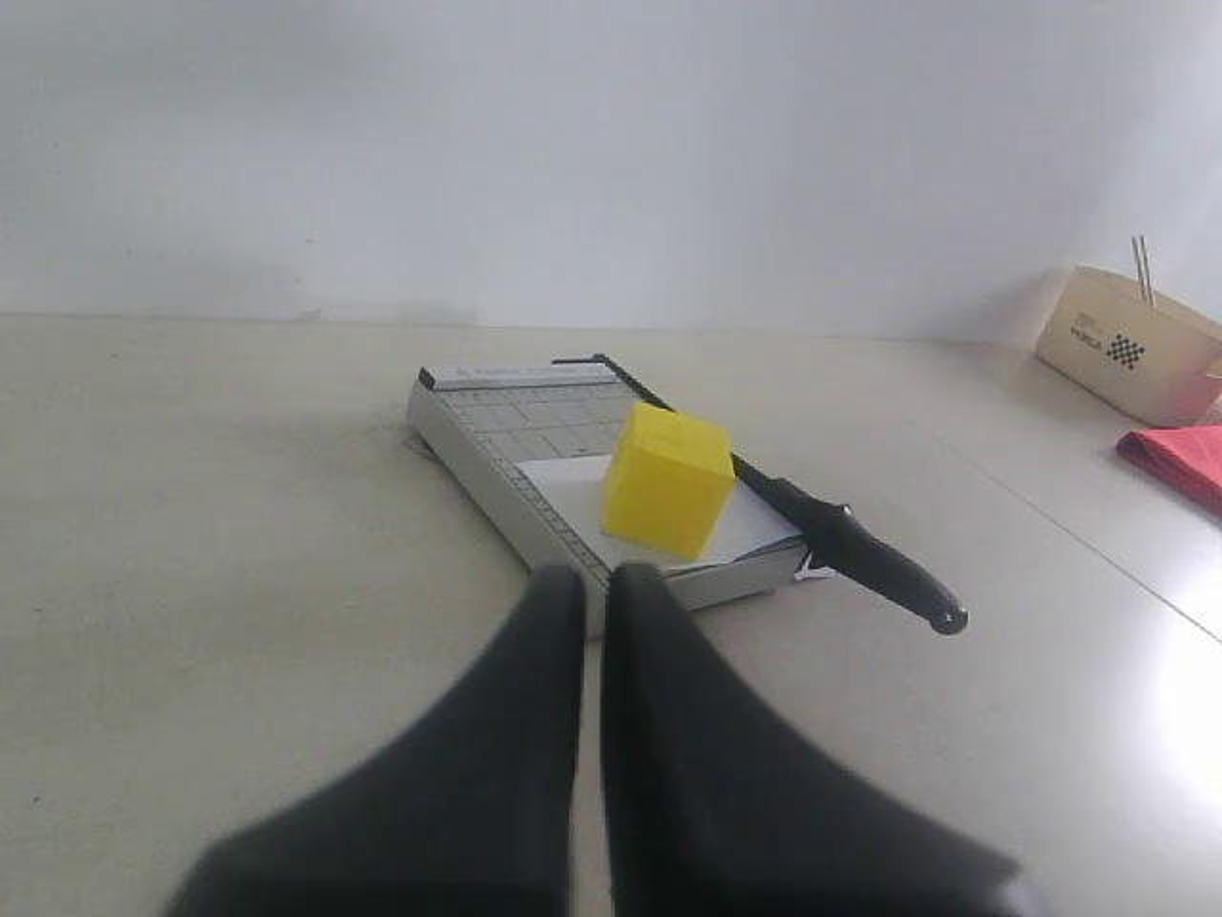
Query: How should the yellow cube at (673, 467) be displaced, using the camera's left/right, up/down and forward/back directions, so that it sits where the white paper at (569, 482) is?
Result: left: 5.9 cm, then down: 1.2 cm, then forward: 5.4 cm
Query: Is the yellow cube at (673, 467) less than 4.3 cm wide? Answer yes or no.
Result: no
